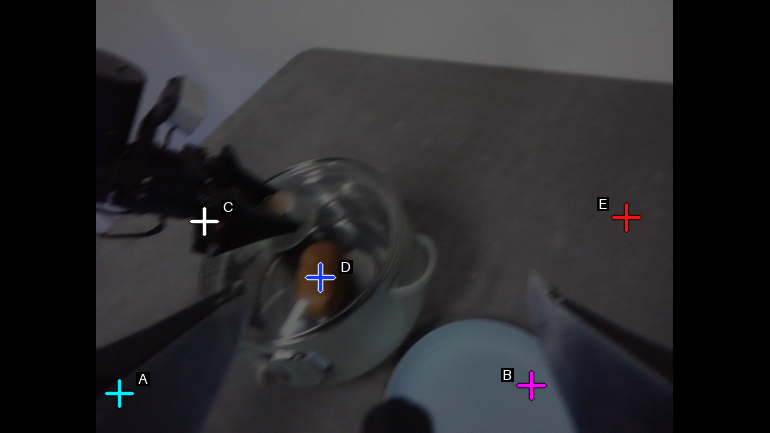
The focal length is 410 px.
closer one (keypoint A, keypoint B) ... keypoint A
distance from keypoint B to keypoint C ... 36.2 centimeters
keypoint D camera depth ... 46.3 centimeters
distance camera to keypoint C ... 36.9 centimeters
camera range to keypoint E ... 51.7 centimeters
